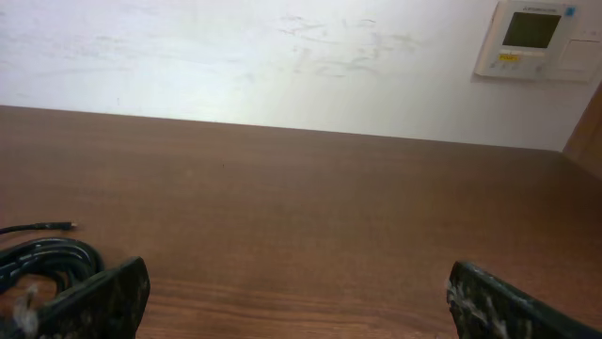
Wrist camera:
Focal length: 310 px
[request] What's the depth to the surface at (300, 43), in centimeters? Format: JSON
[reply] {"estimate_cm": 55.1}
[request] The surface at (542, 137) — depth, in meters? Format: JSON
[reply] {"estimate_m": 0.634}
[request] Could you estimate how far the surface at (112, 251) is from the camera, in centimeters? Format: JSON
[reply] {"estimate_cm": 31.6}
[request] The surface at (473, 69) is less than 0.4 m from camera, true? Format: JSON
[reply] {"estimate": false}
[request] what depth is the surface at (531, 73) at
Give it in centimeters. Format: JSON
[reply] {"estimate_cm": 56.5}
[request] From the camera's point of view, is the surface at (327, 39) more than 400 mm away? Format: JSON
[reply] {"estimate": true}
